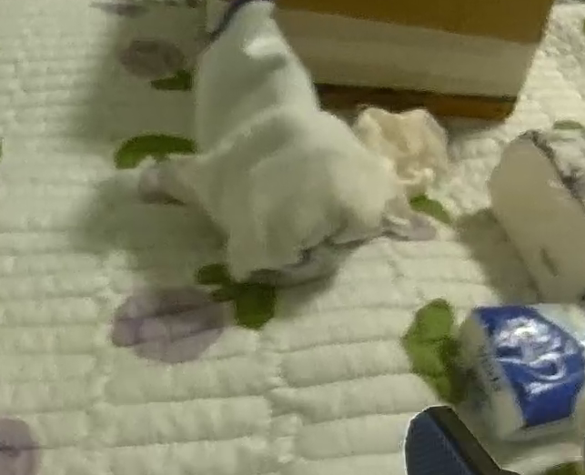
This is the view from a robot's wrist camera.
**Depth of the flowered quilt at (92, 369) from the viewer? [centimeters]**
approx. 19.9 centimeters

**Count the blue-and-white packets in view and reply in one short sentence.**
There is one blue-and-white packet.

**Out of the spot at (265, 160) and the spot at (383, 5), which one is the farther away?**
the spot at (383, 5)

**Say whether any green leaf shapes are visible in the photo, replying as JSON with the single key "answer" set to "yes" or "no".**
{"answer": "yes"}

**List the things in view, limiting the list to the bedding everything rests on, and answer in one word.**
Quilt

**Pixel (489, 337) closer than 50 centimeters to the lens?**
yes

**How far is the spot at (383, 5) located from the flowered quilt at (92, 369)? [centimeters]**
approx. 24.6 centimeters

